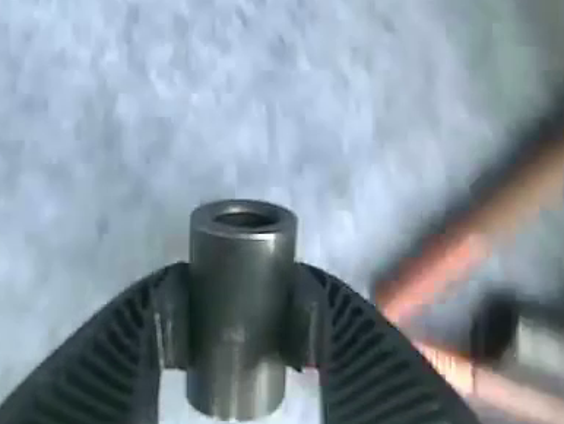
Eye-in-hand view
Which is the more faraway one, point <545, 46> or the dark metal sleeve at <243, 236>? Answer: The farther one is point <545, 46>.
In this picture, how far from the camera is point <208, 180>? Answer: Looks like 143 mm.
what's the real distance point <281, 165> to the dark metal sleeve at <243, 236> Answer: About 37 mm, straight-line.
Between point <431, 319> and point <288, 301>, which is nearer the lens? Answer: The closer one is point <288, 301>.
depth of point <235, 48> Answer: Around 133 mm.
